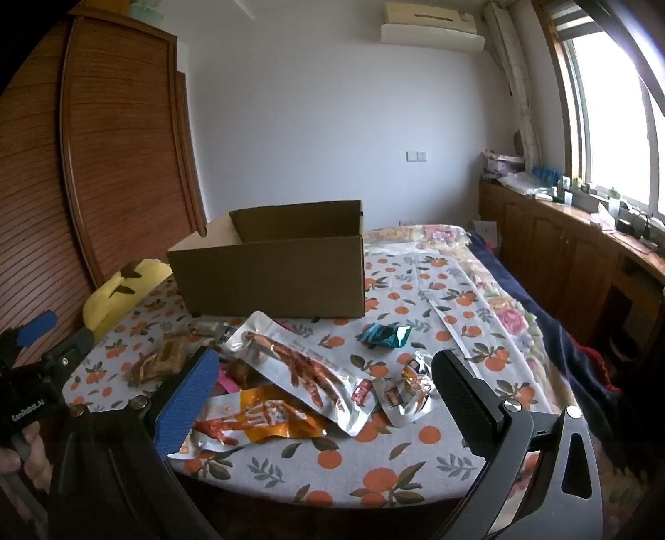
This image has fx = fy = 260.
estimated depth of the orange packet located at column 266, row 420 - 20.4 cm
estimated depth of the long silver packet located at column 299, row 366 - 23.2 cm
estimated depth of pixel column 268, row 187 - 211.5 cm
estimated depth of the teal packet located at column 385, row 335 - 30.6 cm
